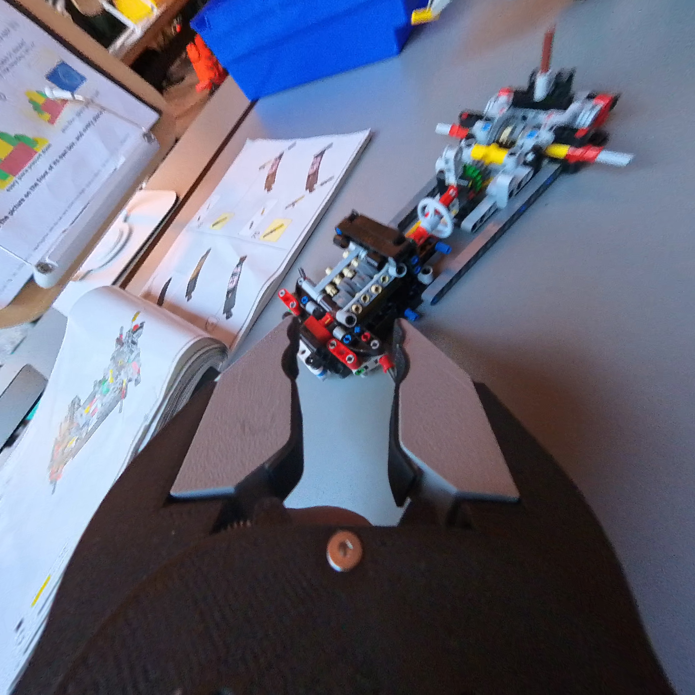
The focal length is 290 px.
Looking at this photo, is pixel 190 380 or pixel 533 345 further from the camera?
pixel 190 380

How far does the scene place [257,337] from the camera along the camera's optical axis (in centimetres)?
23.9

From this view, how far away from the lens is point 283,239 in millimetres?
272

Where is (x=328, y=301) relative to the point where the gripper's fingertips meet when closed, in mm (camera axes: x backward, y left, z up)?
(-30, 12, 14)

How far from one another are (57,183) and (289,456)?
42.0cm

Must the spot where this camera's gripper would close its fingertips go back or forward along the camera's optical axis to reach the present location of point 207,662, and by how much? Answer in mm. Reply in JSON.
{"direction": "back", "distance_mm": 113}

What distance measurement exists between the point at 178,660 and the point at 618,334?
0.625ft

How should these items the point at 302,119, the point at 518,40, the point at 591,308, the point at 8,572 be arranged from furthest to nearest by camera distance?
1. the point at 302,119
2. the point at 518,40
3. the point at 8,572
4. the point at 591,308

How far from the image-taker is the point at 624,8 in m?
0.228

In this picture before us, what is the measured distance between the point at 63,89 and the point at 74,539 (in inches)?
17.49

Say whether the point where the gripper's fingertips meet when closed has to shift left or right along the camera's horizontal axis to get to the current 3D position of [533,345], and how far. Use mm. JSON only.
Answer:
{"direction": "right", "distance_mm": 98}

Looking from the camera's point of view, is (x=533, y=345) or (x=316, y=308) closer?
(x=533, y=345)

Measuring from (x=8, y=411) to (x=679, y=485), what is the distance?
58.8 centimetres

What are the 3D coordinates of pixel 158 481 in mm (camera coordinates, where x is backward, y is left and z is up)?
(-64, 42, -30)

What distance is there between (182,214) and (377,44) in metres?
0.315

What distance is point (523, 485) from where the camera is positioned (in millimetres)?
64

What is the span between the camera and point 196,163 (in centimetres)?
45.6

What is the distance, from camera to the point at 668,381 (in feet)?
0.415

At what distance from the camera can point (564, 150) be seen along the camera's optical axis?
0.175 metres

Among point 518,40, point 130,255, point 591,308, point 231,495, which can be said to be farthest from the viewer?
point 130,255

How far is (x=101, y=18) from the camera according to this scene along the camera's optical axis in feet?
4.589

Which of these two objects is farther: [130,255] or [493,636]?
[130,255]

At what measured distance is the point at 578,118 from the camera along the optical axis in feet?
0.576

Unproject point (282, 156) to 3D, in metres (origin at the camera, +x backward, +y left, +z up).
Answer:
(-0.343, 0.077, 0.224)

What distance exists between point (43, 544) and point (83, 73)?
47.3 centimetres

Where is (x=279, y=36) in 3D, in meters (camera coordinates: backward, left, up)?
(-0.366, 0.085, 0.390)

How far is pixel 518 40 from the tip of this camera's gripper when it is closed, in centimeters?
32.6
